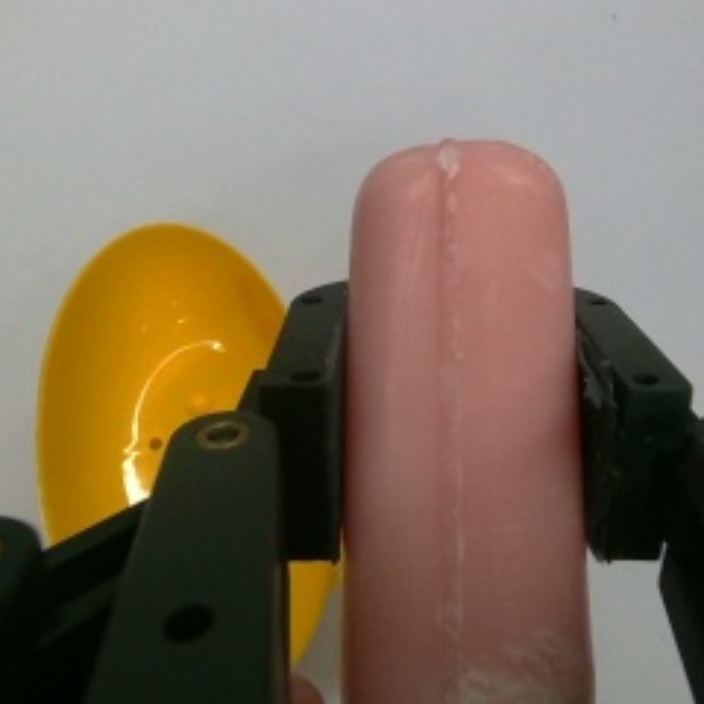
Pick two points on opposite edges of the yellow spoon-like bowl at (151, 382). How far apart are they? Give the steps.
True span ≈ 7.5 cm
Opposite edges: (39, 461), (239, 255)
Span in pixels = √((239 − 39)² + (461 − 255)²) = 287 px
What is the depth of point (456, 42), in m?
0.30
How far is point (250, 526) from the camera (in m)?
0.06
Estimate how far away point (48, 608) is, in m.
0.06
